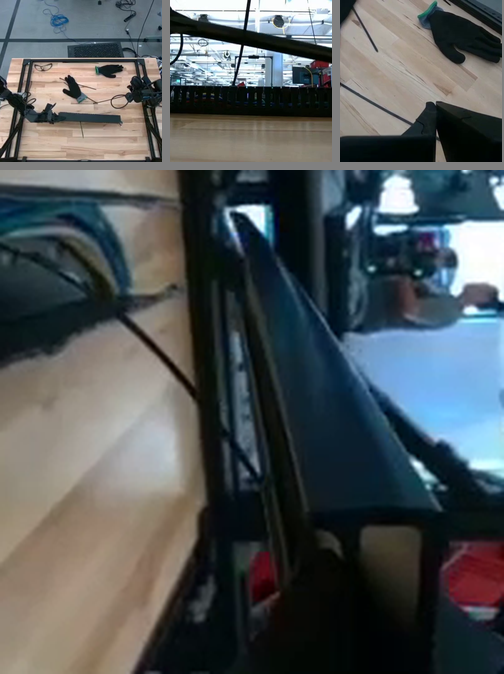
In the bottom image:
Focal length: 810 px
Question: What distance separates the surface at 83,548 from the camera (mm)? No need to be exact. Just the number.
Answer: 417

Question: What's the distance between the surface at 217,423 and the surface at 186,405 (mm)? No need to be exact. Just the number.
Answer: 52

Question: Give me the depth of the surface at 415,617. [mm] No need to be exact. Just the number.
Answer: 80

Question: Give me the direct distance from the surface at 248,672 to the surface at 135,480. [mm] No need to be exact. Just the number.
Answer: 440

Question: what depth is the surface at 135,480 at
[mm] No need to be exact. Just the number.
Answer: 504

Question: Camera distance of the surface at 235,585 (mm)? No need to be exact. Just the number.
Answer: 710

Question: How far is the surface at 248,672 from where the picture was taken (mm)? No need to be exact. Just the number.
Answer: 69

